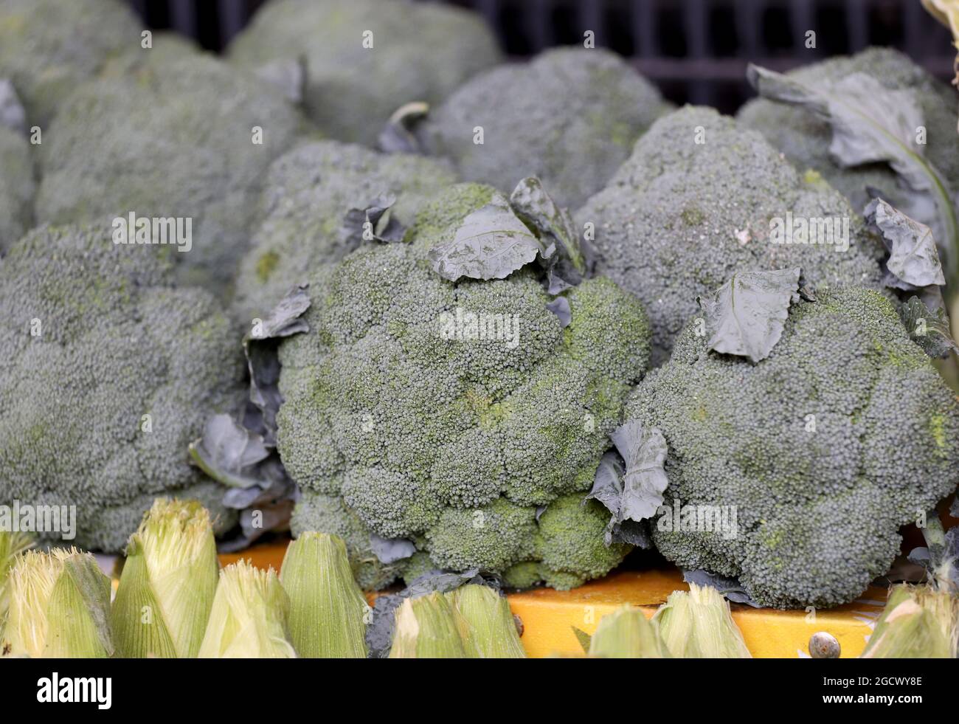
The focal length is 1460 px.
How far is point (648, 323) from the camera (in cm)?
68.8
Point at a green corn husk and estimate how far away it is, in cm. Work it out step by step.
Pixel: (166, 583)
Edge pixels: (150, 656), (185, 500)
Span in pixels = √((185 - 150)² + (656 - 500)²) = 160 px
Real span ≈ 6.9 cm
Distance = focal length × real span / span in pixels = 1460 × 6.9 / 160 = 63.0 cm
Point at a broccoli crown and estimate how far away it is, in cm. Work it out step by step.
Pixel: (459, 400)
Edge pixels: (291, 336), (597, 466)
Span in pixels = √((597 - 291)² + (466 - 336)²) = 332 px
Real span ≈ 15.0 cm
Distance = focal length × real span / span in pixels = 1460 × 15.0 / 332 = 66.0 cm
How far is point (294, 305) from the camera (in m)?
0.703
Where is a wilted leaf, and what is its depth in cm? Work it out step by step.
Pixel: (487, 244)
Edge pixels: (432, 265), (530, 230)
Span in pixels = √((530 - 432)² + (265 - 230)²) = 104 px
Real span ≈ 4.7 cm
Distance = focal length × real span / span in pixels = 1460 × 4.7 / 104 = 66.0 cm
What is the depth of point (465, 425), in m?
0.651
